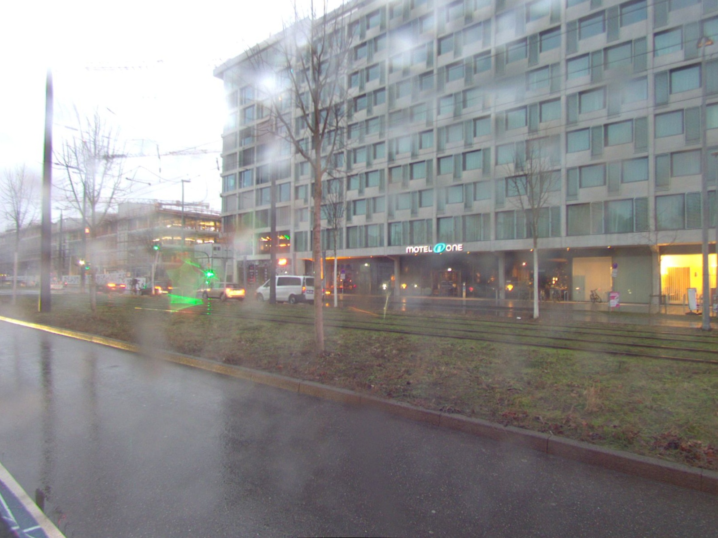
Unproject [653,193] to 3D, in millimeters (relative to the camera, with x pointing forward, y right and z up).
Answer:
(31433, 20381, 5074)

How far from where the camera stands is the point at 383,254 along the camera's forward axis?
46.4 meters

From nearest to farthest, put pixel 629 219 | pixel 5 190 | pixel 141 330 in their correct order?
pixel 141 330 < pixel 5 190 < pixel 629 219

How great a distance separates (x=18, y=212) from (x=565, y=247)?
3498 centimetres

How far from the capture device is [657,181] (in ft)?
103

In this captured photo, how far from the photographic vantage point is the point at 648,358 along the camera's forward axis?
7.34m

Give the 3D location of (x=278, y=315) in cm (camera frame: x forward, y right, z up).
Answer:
(1618, -291, -166)

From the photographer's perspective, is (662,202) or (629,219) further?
(629,219)

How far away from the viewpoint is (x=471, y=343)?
8.88 metres

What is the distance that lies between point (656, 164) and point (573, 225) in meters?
9.07

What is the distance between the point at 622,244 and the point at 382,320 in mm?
25618

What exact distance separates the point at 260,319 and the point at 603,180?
2974 cm

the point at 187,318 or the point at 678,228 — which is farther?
the point at 678,228

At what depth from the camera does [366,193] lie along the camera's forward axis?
158ft

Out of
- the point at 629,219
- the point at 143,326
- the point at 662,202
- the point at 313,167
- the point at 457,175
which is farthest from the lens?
the point at 457,175

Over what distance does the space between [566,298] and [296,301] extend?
2366 cm

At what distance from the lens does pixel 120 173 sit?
14.7 m

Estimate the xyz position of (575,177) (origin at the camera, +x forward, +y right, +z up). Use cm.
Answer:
(3485, 1665, 685)

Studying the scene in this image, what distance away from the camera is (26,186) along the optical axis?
69.2ft

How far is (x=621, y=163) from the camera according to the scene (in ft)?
108

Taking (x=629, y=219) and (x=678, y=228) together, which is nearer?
(x=678, y=228)

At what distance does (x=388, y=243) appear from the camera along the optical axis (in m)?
46.3

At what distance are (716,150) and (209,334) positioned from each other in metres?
33.7
